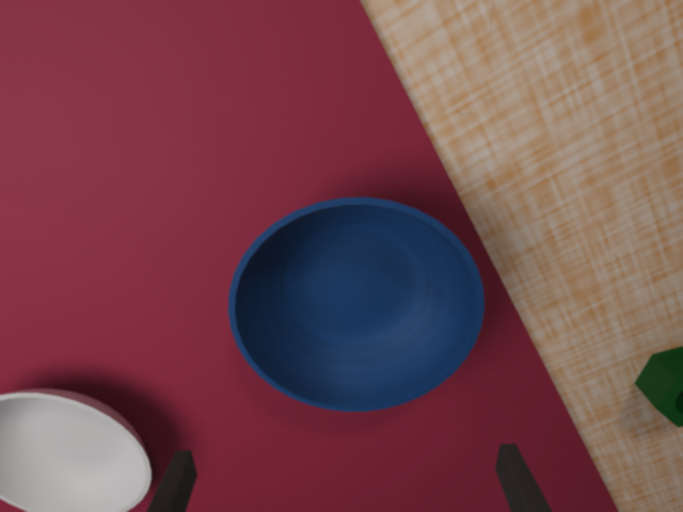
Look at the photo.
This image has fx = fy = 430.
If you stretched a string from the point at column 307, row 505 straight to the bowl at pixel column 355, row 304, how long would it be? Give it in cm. The distance is about 17.2 cm.
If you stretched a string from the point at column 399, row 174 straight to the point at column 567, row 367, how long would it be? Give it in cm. The distance is about 15.5 cm.
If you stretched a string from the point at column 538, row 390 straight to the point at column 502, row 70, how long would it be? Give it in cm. The distance is about 18.1 cm.
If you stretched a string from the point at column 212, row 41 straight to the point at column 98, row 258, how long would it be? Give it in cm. The distance is about 12.0 cm.
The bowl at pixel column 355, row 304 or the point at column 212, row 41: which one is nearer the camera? The closer one is the point at column 212, row 41.
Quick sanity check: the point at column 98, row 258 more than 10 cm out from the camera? Yes
